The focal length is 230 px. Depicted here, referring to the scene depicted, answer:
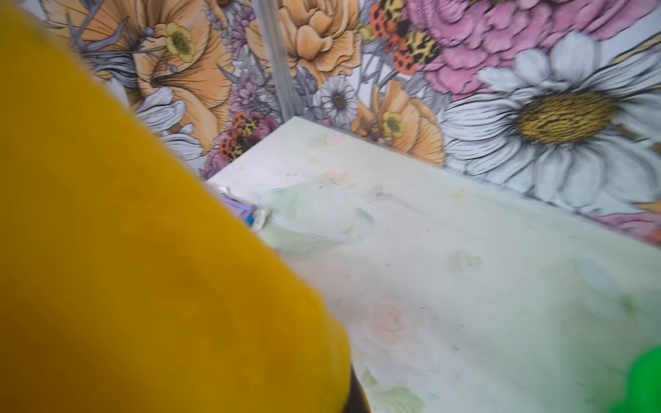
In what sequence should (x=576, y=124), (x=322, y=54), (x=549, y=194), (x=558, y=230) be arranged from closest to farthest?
(x=576, y=124), (x=558, y=230), (x=549, y=194), (x=322, y=54)

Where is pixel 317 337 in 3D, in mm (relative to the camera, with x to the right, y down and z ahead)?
(-3, 43, 91)

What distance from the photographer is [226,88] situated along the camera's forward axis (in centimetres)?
59.7

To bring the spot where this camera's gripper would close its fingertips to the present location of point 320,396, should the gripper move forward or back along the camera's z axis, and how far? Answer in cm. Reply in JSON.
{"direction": "back", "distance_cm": 3.1}

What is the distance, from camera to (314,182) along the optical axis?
0.534m

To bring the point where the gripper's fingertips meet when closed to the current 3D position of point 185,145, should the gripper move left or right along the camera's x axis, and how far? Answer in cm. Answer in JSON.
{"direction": "left", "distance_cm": 34.7}

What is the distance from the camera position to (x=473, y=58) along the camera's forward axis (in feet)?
1.234

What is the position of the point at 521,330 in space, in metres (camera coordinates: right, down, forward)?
(0.261, 0.138, 0.306)

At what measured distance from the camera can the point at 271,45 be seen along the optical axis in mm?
624

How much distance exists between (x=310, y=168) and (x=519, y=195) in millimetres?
438

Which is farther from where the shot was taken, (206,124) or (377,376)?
(206,124)

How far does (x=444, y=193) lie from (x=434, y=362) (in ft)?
0.944

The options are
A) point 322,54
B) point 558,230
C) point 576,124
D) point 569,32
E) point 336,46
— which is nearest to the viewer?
point 569,32

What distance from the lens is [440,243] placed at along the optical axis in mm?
396

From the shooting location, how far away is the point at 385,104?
1.761 feet

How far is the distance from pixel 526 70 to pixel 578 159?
155 millimetres

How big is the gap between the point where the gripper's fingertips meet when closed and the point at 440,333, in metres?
0.291

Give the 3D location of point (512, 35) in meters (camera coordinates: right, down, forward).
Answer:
(0.269, -0.245, 0.332)

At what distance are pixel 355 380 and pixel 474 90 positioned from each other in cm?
48.5

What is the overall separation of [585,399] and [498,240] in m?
0.199

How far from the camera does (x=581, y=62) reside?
0.995 ft

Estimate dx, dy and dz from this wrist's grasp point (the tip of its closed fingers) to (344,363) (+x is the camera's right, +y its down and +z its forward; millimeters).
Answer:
(8, -6, -18)

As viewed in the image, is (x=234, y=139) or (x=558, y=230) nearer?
(x=558, y=230)

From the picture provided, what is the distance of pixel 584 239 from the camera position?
14.31 inches

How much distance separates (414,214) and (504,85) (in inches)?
9.32

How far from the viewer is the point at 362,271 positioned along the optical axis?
388 mm

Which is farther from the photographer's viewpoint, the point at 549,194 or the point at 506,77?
the point at 549,194
